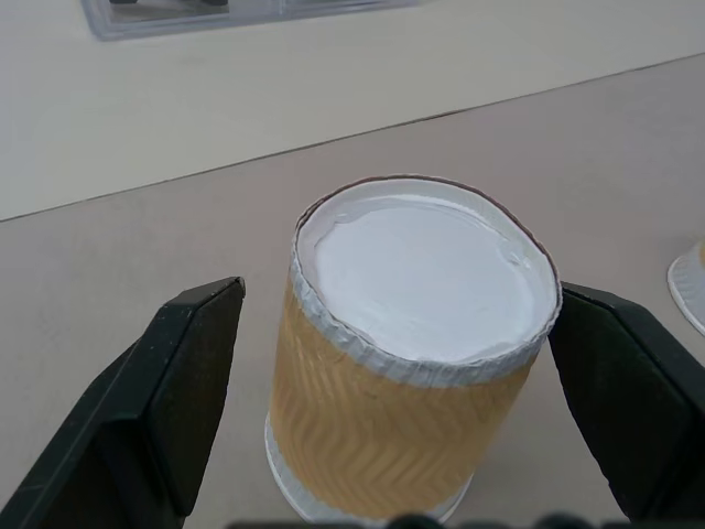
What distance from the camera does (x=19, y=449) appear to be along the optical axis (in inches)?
5.22

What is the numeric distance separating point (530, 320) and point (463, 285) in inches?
0.57

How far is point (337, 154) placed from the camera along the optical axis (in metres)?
0.254

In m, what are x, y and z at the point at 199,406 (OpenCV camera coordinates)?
(-0.026, 0.024, 0.073)

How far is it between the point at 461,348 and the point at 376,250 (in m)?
0.029

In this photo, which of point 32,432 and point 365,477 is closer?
point 365,477

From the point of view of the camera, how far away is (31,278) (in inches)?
6.93

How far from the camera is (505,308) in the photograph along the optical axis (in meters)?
0.082

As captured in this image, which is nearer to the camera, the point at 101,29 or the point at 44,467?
the point at 44,467

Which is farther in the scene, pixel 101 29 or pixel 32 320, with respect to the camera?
pixel 101 29

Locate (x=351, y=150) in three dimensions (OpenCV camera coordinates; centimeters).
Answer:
(0.0, -6.9, 25.9)

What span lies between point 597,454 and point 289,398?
6.1 centimetres

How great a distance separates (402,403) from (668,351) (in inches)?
1.68

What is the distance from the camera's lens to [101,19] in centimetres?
33.3

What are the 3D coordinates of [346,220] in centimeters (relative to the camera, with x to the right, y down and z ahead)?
(-0.1, -1.0, 9.9)

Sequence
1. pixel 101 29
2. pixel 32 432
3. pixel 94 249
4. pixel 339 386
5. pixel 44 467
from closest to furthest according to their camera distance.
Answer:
pixel 44 467
pixel 339 386
pixel 32 432
pixel 94 249
pixel 101 29

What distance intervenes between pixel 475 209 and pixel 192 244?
0.445 feet

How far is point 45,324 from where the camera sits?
0.162 m

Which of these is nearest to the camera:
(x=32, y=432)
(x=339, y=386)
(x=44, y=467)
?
(x=44, y=467)

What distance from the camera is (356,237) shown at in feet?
0.313

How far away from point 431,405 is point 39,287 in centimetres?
17.1

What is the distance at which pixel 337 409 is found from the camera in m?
0.085

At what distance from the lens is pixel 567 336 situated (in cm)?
9.1
